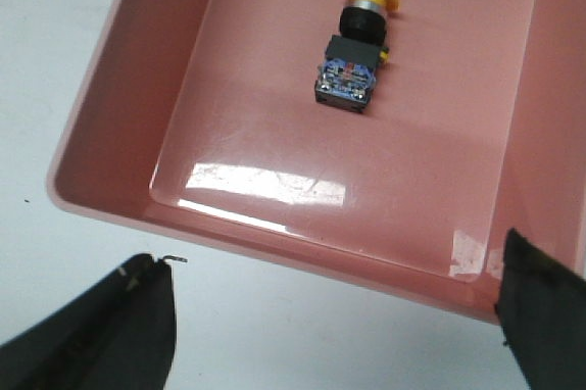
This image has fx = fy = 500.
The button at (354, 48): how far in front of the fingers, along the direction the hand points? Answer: 21.4 cm
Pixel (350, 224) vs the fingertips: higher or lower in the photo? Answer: higher
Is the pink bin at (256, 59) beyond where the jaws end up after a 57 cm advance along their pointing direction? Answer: no
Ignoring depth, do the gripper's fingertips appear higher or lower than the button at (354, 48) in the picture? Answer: lower
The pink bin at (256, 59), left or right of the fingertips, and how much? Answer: left by 5.0 cm
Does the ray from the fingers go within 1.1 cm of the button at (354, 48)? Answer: no
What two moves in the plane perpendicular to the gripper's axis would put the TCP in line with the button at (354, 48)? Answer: right by 1.5 cm and up by 2.0 cm
